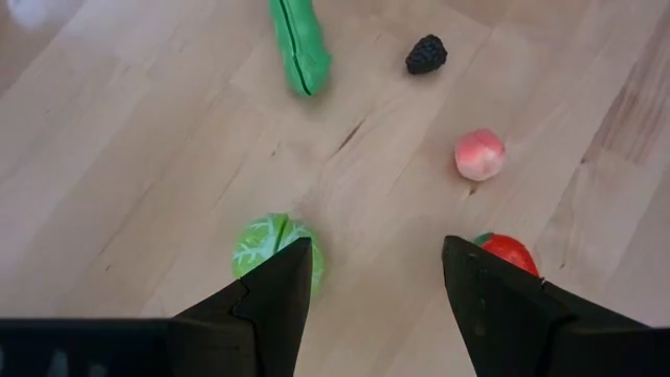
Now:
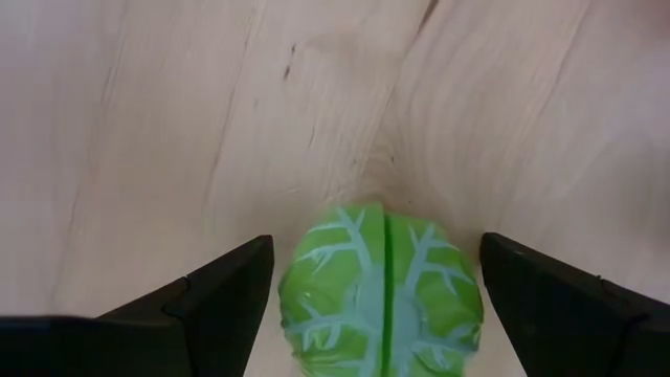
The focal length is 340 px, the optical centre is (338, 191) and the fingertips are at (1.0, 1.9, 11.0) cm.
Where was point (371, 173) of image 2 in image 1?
[299, 209]
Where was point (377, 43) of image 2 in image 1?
[318, 151]
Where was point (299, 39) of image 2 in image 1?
[284, 141]
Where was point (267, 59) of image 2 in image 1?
[264, 147]
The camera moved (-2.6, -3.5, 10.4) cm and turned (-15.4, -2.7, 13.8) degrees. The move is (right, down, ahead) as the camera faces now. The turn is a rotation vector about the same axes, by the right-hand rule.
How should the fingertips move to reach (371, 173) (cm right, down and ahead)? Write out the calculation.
Match in image 1: (299, 209)
Lens distortion: small
Without the rotation = (299, 209) rotated by (15.4, 2.7, -13.8) degrees = (309, 125)
Disparity in x = 309 - 371 = -62 px
Pixels from centre = 309 - 338 = -29 px
Depth = (focal length * move right - pixels from centre * move ahead) / disparity = (340 * (-2.6) - (-29) * 10.4) / (-62) = (-884 - (-301.6)) / (-62) = -582.4 / (-62) = 9.4 cm
Right of the camera = (x - centre x) * depth / focal length = (371 - 338) * 9.4 / 340 = 0.9 cm
Down from the camera = (y - centre y) * depth / focal length = (173 - 191) * 9.4 / 340 = -0.5 cm
From the fingertips = (right, down, depth) - fingertips = (0.9, -0.5, 9.4) - (1.0, 1.9, 11.0) = (-0.1, -2.4, -1.6) cm
Between the fingers? no
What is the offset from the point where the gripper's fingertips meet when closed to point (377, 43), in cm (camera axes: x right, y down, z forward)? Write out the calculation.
Match in image 1: (318, 151)
Lens distortion: small
Without the rotation = (318, 151) rotated by (15.4, 2.7, -13.8) degrees = (312, 59)
Disparity in x = 312 - 377 = -65 px
Pixels from centre = 312 - 338 = -26 px
Depth = (focal length * move right - pixels from centre * move ahead) / disparity = (340 * (-2.6) - (-26) * 10.4) / (-65) = (-884 - (-270.4)) / (-65) = -613.6 / (-65) = 9.4 cm
Right of the camera = (x - centre x) * depth / focal length = (377 - 338) * 9.4 / 340 = 1.1 cm
Down from the camera = (y - centre y) * depth / focal length = (43 - 191) * 9.4 / 340 = -4.1 cm
From the fingertips = (right, down, depth) - fingertips = (1.1, -4.1, 9.4) - (1.0, 1.9, 11.0) = (0.1, -6.0, -1.6) cm
Between the fingers? no
